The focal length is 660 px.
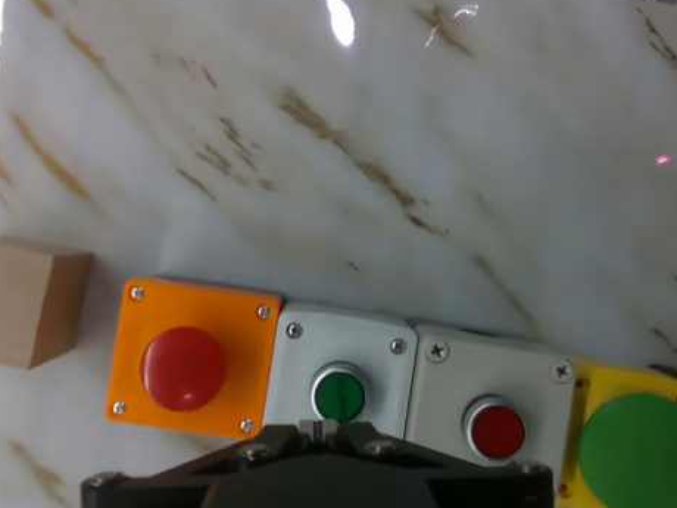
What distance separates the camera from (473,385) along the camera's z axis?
31.9 centimetres

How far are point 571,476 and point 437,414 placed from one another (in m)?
0.075

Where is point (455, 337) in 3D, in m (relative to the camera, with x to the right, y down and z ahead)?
(0.057, 0.041, 0.326)

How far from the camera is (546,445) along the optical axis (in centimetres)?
31.9

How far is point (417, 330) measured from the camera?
0.341m

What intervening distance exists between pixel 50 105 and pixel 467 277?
10.50 inches

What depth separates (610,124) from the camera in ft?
1.312

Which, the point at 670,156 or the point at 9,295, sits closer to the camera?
the point at 9,295

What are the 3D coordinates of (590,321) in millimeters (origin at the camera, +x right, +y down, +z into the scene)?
(151, 40, 402)

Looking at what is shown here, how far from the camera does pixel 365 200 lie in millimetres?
397

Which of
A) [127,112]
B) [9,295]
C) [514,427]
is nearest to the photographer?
[514,427]

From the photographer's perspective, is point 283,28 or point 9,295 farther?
point 283,28

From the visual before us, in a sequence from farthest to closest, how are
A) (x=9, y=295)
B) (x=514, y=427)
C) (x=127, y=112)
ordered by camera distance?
(x=127, y=112), (x=9, y=295), (x=514, y=427)

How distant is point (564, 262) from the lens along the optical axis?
401 mm

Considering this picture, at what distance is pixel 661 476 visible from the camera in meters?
0.317

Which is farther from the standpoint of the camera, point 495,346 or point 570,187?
point 570,187

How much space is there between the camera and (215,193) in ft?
1.292

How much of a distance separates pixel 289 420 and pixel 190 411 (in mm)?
50

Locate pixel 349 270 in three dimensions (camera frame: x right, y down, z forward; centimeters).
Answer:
(0.7, 1.0, 39.7)

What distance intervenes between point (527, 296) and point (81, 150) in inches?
10.97

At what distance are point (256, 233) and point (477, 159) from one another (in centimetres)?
13.9

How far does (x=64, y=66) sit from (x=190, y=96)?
7.6cm

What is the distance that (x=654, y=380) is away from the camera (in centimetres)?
33.6
